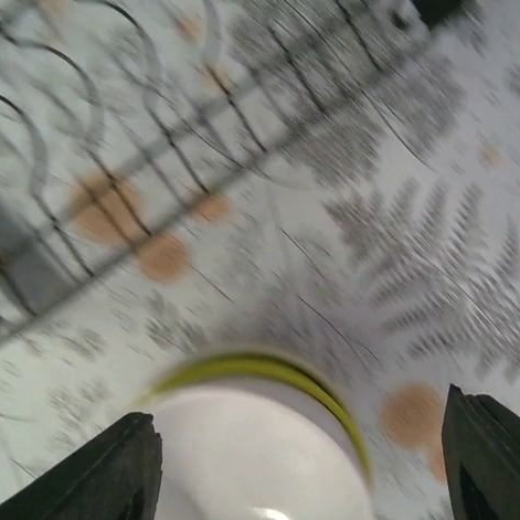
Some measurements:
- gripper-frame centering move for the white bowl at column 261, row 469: Left: 2 cm, then down: 10 cm
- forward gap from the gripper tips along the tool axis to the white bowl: 8 cm
